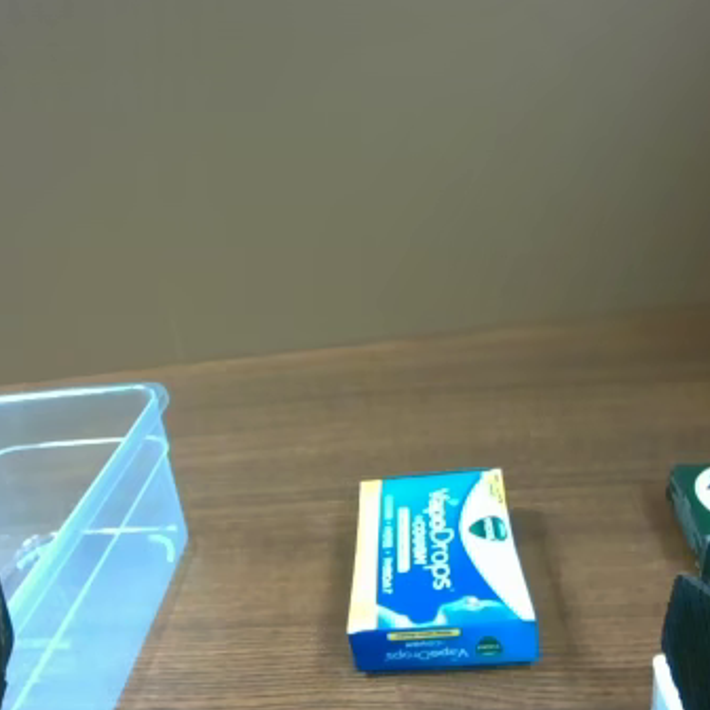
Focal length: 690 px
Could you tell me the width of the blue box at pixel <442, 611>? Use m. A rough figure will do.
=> roughly 0.08 metres
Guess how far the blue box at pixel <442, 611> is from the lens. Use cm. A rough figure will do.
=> Roughly 29 centimetres from the viewpoint.
